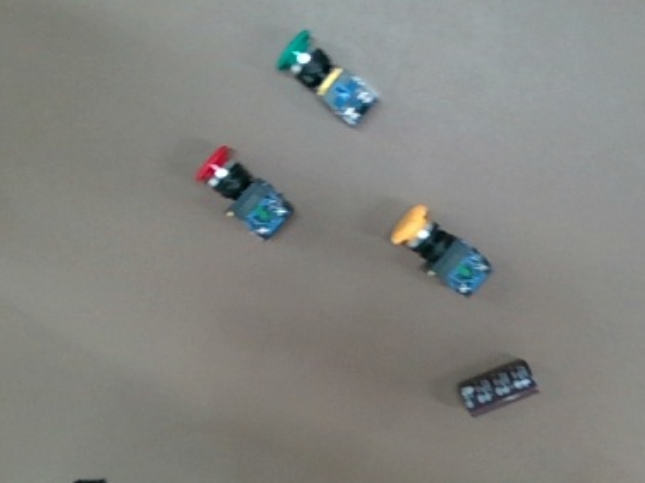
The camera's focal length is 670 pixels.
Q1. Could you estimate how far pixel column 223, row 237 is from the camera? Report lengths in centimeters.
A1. I'd estimate 57.3 centimeters.

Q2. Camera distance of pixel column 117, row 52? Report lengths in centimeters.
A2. I'd say 55.3 centimeters.

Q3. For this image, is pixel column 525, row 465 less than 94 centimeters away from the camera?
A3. Yep.

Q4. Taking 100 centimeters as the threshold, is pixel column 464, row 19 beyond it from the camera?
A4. Nope.

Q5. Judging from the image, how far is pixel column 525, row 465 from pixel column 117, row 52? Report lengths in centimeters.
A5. 50.1 centimeters

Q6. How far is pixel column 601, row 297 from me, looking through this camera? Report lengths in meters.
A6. Roughly 0.550 meters.

